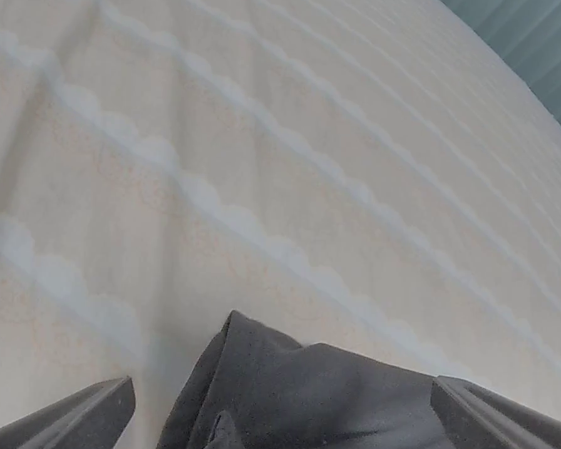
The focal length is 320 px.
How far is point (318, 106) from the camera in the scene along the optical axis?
244mm

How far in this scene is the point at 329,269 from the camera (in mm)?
180

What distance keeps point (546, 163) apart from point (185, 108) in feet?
2.258

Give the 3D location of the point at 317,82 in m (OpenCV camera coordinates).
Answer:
(0.031, -0.120, 0.260)

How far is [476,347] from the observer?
20.7 cm

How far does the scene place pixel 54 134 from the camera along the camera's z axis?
0.140 m

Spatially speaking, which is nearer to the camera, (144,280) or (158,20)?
(144,280)

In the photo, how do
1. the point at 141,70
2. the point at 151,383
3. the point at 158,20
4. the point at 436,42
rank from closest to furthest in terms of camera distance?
the point at 151,383, the point at 141,70, the point at 158,20, the point at 436,42

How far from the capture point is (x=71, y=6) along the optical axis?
181 millimetres

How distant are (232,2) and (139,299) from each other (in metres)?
0.276

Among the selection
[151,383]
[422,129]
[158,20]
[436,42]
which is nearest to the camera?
[151,383]

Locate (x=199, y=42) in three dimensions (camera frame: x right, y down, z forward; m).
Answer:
(-0.060, -0.134, 0.217)

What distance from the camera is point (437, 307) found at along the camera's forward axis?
0.679ft

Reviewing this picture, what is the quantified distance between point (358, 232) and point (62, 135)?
6.99 inches

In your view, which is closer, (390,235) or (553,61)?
(390,235)

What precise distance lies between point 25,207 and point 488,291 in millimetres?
320

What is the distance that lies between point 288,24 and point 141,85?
18.5 cm

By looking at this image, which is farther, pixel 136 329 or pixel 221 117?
pixel 221 117

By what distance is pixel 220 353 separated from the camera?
133mm

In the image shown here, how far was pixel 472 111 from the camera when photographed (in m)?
0.421

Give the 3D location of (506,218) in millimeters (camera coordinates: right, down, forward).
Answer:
(253, -7, 318)

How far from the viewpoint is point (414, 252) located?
22.1 cm
